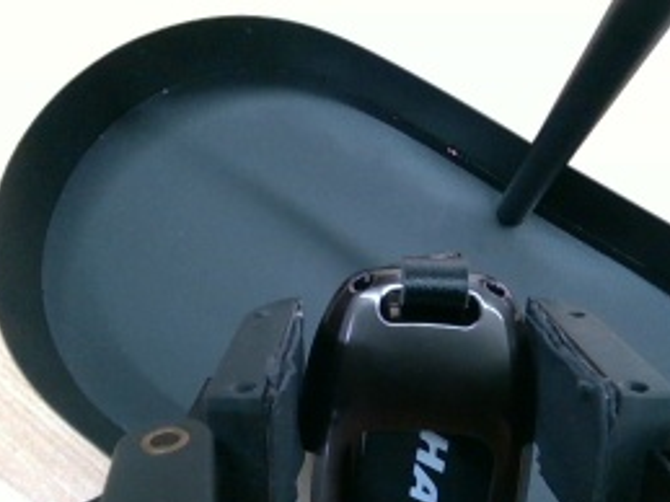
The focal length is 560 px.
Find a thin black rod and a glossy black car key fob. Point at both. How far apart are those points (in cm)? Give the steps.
Thin black rod: at (580, 109), depth ≈ 13.2 cm
Glossy black car key fob: at (420, 428), depth ≈ 8.7 cm
Gap in the image plane ≈ 7.8 cm
Depth gap = 13.2 - 8.7 = 4.5 cm
Total distance = sqrt(gap in the image plane^2 + depth gap^2) = sqrt(7.8^2 + 4.5^2) = 9.0 cm
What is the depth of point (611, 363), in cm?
7.6
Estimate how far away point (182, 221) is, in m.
0.21
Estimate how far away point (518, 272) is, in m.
0.20
